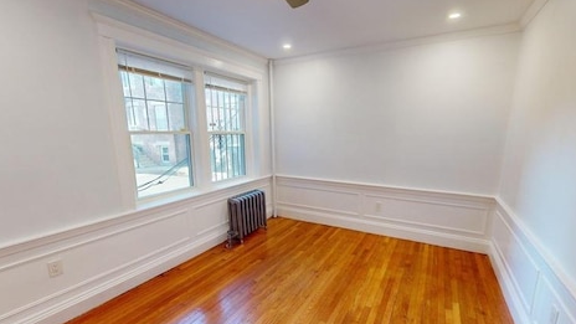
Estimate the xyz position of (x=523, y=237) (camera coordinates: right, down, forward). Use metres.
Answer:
(1.79, 0.57, 1.84)

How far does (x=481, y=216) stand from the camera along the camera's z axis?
2.86 m

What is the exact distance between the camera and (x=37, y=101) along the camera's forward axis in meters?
1.91

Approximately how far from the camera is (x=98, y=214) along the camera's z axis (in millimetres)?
2212

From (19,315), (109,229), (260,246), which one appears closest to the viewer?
(19,315)

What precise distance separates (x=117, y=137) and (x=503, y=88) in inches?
145

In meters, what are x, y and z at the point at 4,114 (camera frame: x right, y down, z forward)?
(-1.70, -0.27, 1.78)

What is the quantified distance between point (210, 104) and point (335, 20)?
5.60 feet

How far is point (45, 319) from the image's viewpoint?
1.93 metres

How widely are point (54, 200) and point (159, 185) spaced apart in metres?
0.95

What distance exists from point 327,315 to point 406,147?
7.21ft

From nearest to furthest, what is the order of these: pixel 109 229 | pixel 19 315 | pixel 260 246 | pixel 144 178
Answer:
pixel 19 315
pixel 109 229
pixel 144 178
pixel 260 246

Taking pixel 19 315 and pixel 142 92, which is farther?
pixel 142 92

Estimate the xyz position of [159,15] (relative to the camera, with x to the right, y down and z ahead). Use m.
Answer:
(-1.11, -1.28, 2.55)

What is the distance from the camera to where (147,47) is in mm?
2488

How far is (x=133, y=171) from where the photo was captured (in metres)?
2.46

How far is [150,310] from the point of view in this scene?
2129mm

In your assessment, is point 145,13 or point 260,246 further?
point 260,246

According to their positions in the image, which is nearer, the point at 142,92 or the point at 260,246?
the point at 142,92

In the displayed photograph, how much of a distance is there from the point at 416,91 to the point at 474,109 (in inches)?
25.7

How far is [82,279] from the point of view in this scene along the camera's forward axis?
6.97 feet

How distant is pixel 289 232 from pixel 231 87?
2.10 metres

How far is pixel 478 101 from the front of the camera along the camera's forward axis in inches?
109
